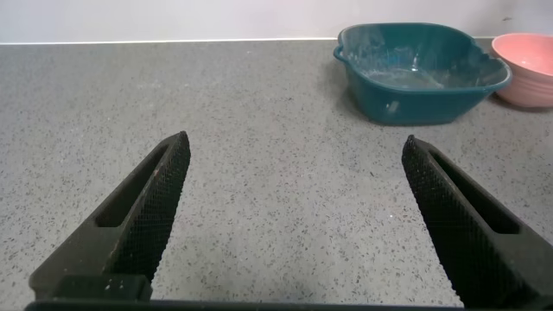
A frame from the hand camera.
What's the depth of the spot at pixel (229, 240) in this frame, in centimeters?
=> 28.3 centimeters
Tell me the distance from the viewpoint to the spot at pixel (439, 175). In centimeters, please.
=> 9.5 centimeters
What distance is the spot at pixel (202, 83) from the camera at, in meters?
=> 0.491 meters
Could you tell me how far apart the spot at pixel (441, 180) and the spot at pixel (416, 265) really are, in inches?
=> 8.3 inches
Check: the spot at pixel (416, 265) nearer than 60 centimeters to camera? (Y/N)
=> Y
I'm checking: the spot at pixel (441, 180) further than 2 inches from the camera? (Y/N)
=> Y
